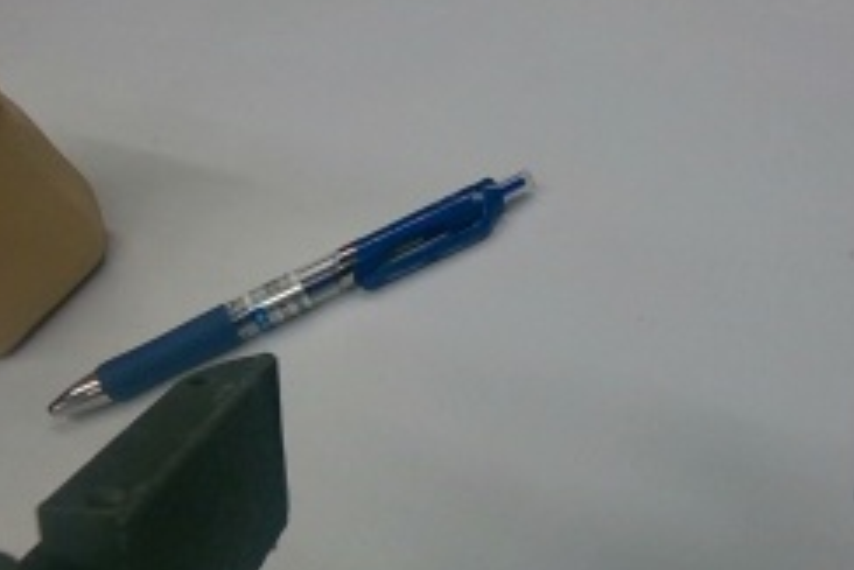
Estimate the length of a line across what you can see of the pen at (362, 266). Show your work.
Physical size ≈ 14.9 cm
Opposite edges: (52, 415), (532, 185)
Size in pixels = √((532 - 52)² + (415 - 185)²) = 532 px
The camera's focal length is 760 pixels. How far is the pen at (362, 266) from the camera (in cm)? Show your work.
Depth = focal length × physical size / size in pixels = 760 × 14.9 / 532 = 21.3 cm
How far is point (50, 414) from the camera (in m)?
0.21
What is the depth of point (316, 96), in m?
0.28
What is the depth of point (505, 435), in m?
0.18
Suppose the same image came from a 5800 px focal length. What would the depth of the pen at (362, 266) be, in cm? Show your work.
Depth = focal length × physical size / size in pixels = 5800 × 14.9 / 532 = 162.4 cm
